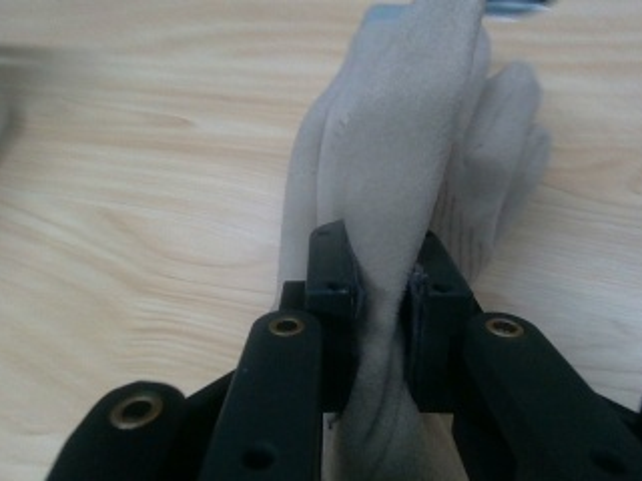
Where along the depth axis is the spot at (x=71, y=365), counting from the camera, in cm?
18.2 cm.
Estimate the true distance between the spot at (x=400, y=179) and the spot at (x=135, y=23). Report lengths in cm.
26.9 cm.
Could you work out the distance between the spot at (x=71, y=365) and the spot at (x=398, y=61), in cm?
17.3 cm.
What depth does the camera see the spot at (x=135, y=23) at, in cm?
28.4 cm.
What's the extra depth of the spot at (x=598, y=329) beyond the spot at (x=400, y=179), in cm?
4.4 cm.
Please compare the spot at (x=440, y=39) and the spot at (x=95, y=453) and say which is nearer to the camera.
The spot at (x=95, y=453).
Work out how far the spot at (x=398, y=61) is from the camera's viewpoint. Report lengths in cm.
11.4 cm.
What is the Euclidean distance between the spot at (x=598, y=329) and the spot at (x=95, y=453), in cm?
14.4 cm.
